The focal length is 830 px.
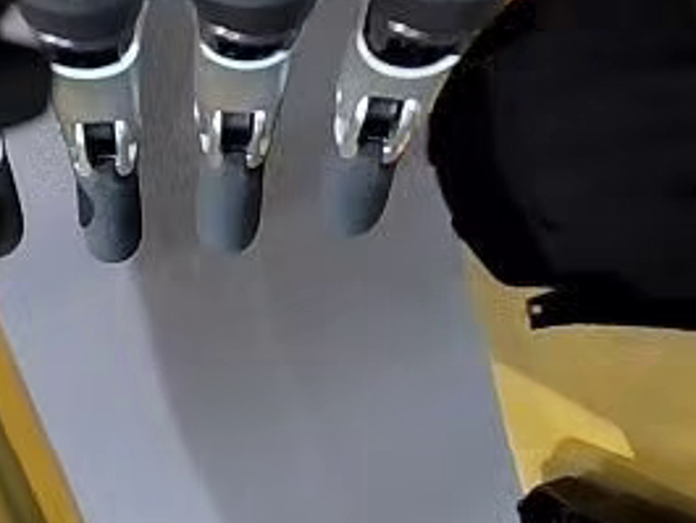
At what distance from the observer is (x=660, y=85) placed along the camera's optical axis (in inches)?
13.51

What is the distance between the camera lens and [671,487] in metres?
0.48

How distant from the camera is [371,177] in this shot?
0.536 feet

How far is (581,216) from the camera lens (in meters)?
0.42

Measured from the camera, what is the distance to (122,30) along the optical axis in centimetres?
13.9

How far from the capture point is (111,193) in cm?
17.1

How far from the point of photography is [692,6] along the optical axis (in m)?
0.32

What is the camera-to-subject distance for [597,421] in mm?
530

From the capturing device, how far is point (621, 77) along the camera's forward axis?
36.2cm

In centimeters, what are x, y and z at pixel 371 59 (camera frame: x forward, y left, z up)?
(13.7, -0.3, 3.1)
